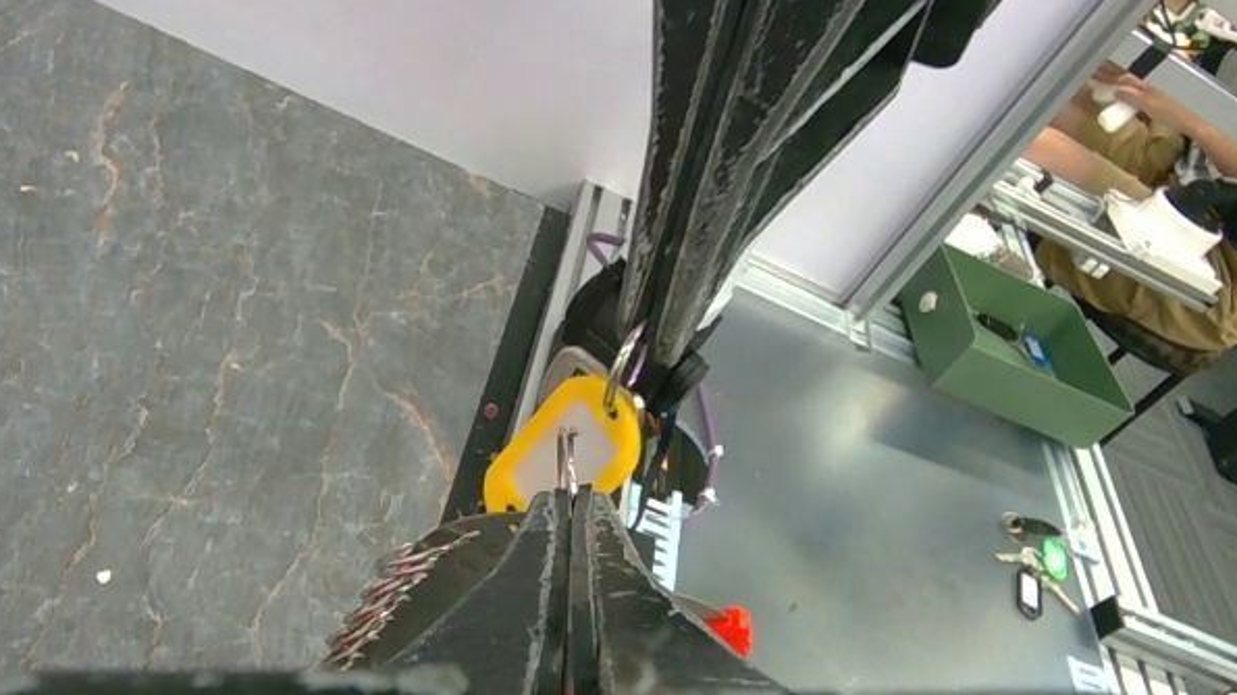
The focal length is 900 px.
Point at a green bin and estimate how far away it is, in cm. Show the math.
Position in the image: (1063, 396)
Edge pixels: (900, 298), (1125, 397)
Size in the image = sqrt((1125 - 900)^2 + (397 - 298)^2) = 246 px
Actual size: about 23.7 cm
Distance = focal length * actual size / size in the image = 900 * 23.7 / 246 = 86.7 cm
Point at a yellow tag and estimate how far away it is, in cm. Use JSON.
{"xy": [603, 425], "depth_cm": 16.7}
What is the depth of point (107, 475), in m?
0.476
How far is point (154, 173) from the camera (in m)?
0.632
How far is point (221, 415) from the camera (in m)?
0.529
